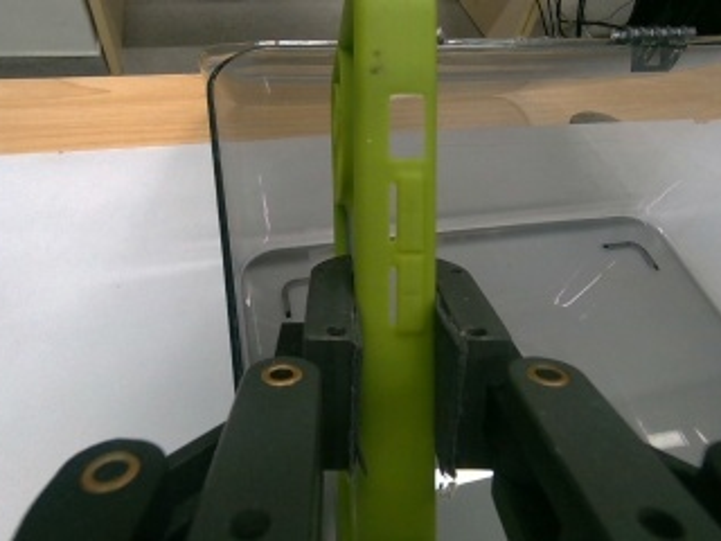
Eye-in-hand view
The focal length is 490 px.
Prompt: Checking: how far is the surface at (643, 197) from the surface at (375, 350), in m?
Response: 0.257

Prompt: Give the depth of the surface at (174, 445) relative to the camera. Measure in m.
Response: 0.170

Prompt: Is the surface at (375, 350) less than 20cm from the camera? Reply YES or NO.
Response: YES.

